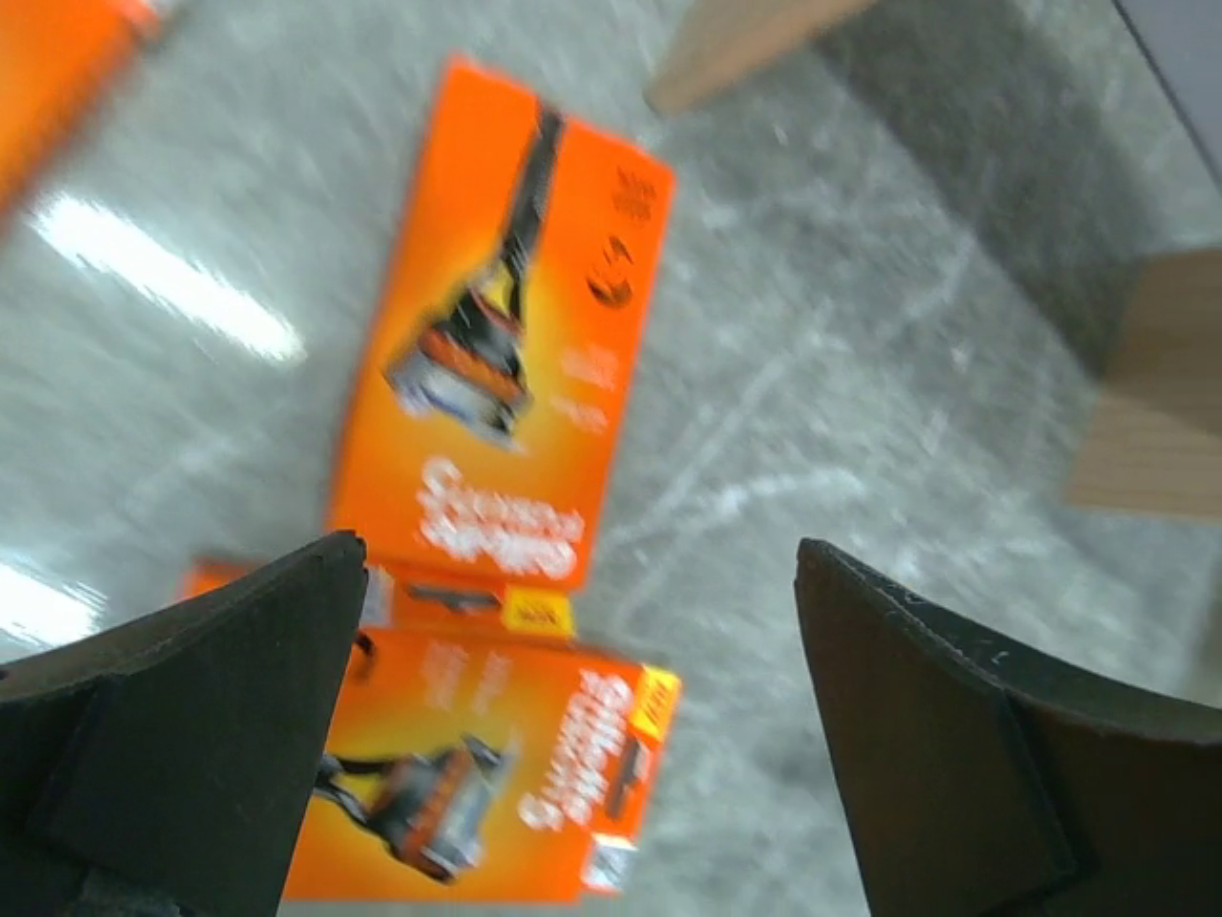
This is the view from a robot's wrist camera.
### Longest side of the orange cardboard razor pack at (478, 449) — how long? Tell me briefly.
Around 174 mm, longest side.

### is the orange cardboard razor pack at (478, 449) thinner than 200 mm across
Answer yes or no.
Yes.

